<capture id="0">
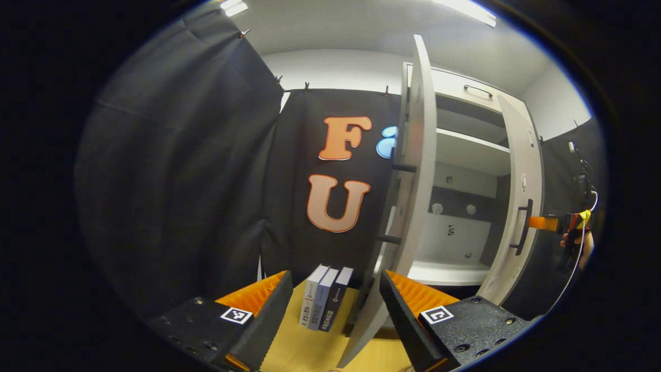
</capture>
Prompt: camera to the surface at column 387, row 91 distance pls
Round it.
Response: approx. 0.95 m

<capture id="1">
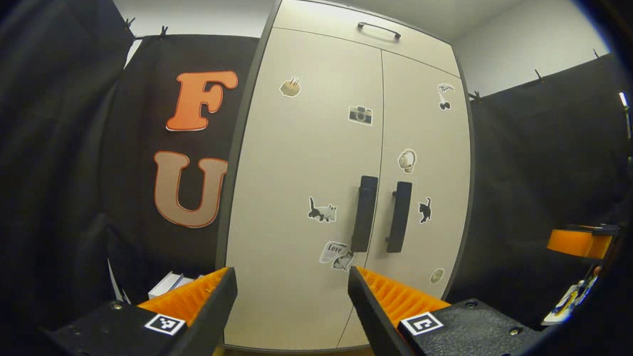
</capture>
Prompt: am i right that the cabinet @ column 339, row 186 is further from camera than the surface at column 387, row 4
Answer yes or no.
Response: no

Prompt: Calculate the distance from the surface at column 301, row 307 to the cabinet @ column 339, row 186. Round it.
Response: approx. 0.27 m

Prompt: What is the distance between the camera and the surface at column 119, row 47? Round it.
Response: approx. 0.54 m

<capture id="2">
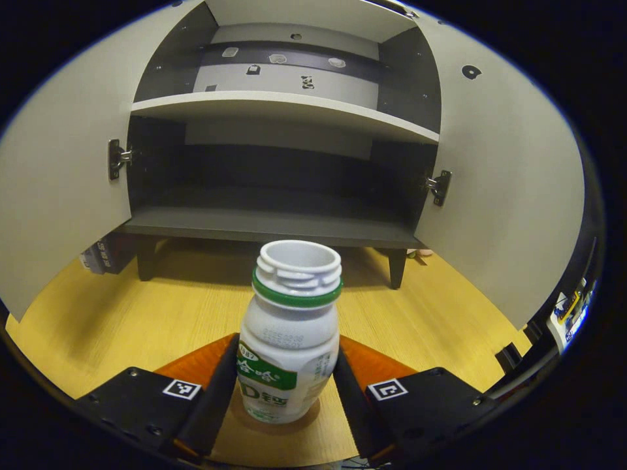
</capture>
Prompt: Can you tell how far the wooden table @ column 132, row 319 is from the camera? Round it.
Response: approx. 0.18 m

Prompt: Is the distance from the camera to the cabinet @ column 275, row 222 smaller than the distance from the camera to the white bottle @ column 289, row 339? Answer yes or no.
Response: no

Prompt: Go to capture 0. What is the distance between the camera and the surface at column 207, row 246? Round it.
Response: approx. 0.52 m

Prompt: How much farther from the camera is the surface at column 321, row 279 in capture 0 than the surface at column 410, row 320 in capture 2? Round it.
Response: 0.21 m

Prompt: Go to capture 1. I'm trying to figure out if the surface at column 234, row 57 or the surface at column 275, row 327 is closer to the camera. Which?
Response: the surface at column 275, row 327

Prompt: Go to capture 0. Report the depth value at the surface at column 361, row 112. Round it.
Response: approx. 0.96 m

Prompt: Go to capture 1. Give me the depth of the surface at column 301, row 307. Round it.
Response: approx. 0.37 m

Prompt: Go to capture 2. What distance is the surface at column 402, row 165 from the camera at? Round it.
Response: approx. 0.35 m

